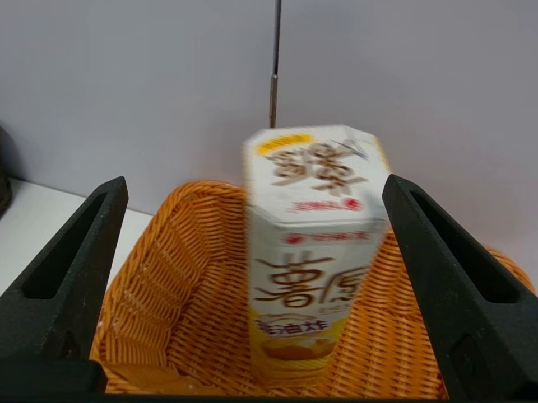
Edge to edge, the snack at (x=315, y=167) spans 57 mm.
